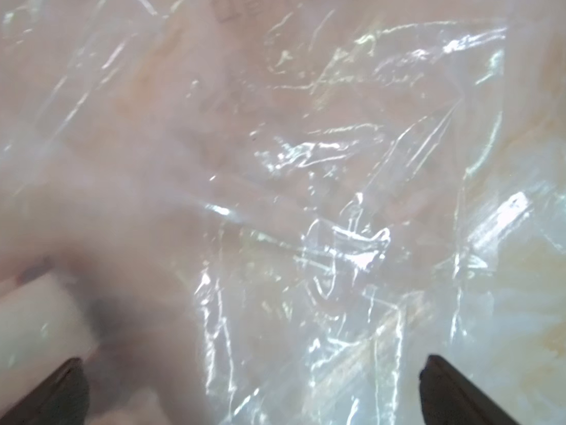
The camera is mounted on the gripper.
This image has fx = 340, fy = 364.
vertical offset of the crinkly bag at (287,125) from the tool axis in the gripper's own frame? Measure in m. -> Go 0.05m up.
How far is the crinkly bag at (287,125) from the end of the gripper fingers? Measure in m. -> About 0.08m from the crinkly bag at (287,125).
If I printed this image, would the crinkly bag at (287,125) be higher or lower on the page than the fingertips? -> The crinkly bag at (287,125) is higher in the image.
